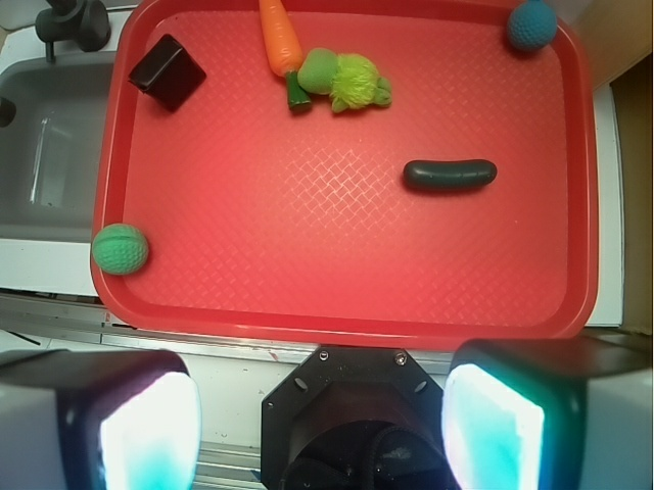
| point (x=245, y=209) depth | 28.7 cm |
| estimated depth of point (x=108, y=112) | 28.1 cm |
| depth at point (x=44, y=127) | 31.4 cm |
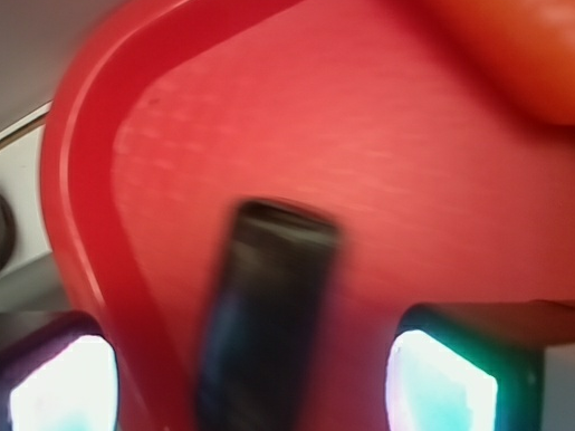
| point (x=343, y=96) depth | 11.3 cm |
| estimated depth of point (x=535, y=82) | 9.3 cm |
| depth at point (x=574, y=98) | 9.0 cm |
